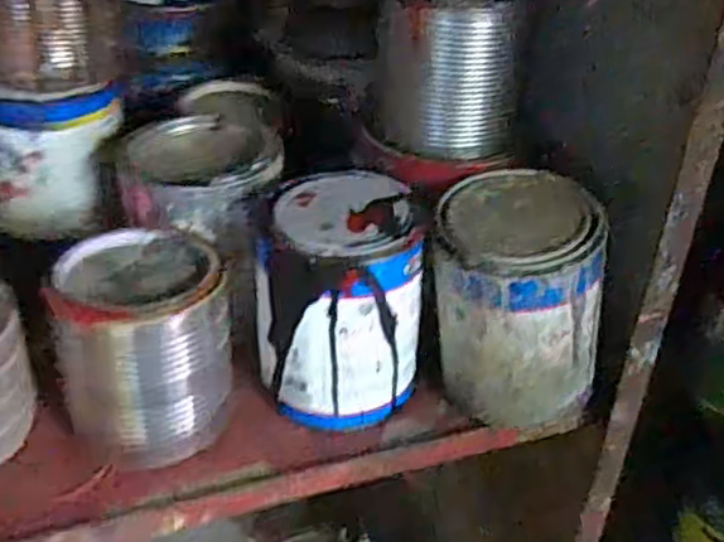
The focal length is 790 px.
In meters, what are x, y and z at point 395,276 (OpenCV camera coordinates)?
(0.020, 0.003, 0.464)

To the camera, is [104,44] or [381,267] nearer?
[381,267]

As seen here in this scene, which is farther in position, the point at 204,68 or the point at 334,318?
the point at 204,68

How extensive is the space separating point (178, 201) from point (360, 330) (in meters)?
0.146

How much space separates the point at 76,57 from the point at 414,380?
1.040 feet

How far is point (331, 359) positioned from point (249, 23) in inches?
16.17

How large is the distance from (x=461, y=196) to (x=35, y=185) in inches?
12.08

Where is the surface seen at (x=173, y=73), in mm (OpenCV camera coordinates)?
(-170, -179, 718)

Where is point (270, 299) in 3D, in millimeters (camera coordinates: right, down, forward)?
(-55, 17, 489)

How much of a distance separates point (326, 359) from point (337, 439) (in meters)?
0.062

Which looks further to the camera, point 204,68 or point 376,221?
point 204,68

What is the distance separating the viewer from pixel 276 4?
75.3 cm

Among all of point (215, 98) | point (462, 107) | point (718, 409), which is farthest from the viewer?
point (718, 409)

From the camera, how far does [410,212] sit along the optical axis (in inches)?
18.98

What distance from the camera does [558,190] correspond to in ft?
1.576

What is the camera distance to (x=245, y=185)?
0.524 meters

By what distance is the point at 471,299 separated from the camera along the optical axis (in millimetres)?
462

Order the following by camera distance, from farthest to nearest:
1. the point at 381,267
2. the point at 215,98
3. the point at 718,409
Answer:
the point at 718,409, the point at 215,98, the point at 381,267

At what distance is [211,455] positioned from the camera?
1.605ft

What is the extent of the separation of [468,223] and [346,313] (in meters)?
0.090

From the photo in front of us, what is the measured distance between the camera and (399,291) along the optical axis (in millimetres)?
472

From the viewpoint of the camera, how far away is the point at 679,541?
1370mm

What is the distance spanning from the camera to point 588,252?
1.448 feet
